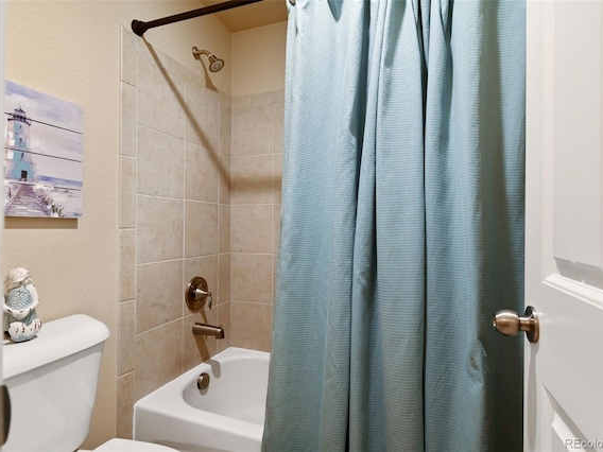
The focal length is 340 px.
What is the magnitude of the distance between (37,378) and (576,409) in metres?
1.04

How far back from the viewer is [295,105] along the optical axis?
1.10m

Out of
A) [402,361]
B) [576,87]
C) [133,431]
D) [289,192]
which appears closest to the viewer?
[576,87]

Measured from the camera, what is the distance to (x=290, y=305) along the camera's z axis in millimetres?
1072

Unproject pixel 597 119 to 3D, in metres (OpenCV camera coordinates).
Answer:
(0.34, -0.12, 0.40)

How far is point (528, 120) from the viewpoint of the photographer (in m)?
0.63

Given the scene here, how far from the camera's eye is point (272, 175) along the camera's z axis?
190 cm

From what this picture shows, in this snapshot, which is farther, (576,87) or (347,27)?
(347,27)

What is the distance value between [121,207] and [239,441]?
92 cm

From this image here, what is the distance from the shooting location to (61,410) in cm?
86

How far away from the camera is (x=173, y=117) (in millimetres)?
1498

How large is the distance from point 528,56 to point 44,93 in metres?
1.20

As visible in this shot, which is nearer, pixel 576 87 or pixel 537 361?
pixel 576 87

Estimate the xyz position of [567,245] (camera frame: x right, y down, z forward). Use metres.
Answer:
(0.37, 0.03, 0.48)

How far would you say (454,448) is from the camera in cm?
90

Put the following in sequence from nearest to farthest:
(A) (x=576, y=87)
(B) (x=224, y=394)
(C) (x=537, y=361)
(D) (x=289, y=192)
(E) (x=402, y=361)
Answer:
(A) (x=576, y=87) < (C) (x=537, y=361) < (E) (x=402, y=361) < (D) (x=289, y=192) < (B) (x=224, y=394)

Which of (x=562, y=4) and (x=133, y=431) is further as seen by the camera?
(x=133, y=431)

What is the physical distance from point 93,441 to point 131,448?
220 mm

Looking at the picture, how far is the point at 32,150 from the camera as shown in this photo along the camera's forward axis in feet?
3.03

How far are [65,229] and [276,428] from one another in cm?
89

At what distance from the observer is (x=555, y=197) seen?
524 millimetres

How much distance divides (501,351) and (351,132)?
2.42ft

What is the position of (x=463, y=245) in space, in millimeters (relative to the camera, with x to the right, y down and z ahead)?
(427, 52, 921)
